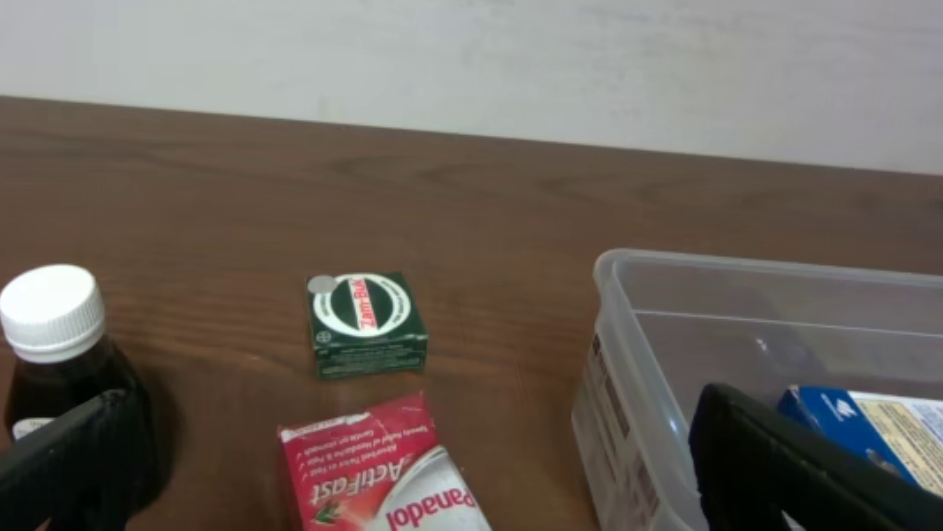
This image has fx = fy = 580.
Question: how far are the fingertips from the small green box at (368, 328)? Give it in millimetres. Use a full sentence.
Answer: From the fingertips, the distance to the small green box at (368, 328) comes to 227 mm.

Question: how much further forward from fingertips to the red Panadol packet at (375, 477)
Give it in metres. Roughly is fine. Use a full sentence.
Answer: The forward distance from the fingertips along the tool axis to the red Panadol packet at (375, 477) is 0.09 m.

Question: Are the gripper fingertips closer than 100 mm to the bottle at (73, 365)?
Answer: No.

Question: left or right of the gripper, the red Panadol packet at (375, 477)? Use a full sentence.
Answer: Measured against the claw, the red Panadol packet at (375, 477) lies left.

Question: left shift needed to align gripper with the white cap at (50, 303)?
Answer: Yes.

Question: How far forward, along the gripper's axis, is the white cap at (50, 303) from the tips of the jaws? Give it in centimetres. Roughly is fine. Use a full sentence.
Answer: Measured along the approach axis, the fingertips are short of the white cap at (50, 303) by 9 cm.

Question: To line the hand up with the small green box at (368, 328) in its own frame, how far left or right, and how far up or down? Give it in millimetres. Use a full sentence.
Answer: Aligning the claw with the small green box at (368, 328) in the tool frame takes 20 mm left and 126 mm down.

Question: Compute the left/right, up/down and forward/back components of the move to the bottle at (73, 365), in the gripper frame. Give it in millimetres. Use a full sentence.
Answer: Measured from the fingertips in the gripper frame, the bottle at (73, 365) lies 114 mm left, 62 mm down and 83 mm forward.

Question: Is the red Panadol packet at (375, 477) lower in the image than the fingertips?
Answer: Yes.

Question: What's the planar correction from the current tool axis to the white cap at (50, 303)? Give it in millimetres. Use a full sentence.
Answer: Aligning the claw with the white cap at (50, 303) in the gripper's own frame takes 118 mm left and 39 mm down.

